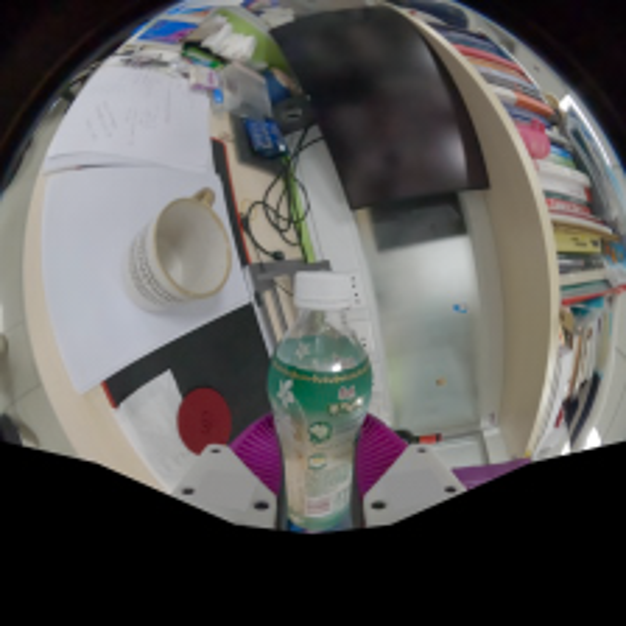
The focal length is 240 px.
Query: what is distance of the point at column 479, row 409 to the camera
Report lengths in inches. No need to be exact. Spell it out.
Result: twenty inches
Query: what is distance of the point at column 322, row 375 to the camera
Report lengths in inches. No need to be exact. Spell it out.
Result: four inches
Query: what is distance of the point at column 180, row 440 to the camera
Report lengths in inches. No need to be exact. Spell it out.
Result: eight inches
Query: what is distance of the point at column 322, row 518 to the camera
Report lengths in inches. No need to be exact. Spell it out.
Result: five inches
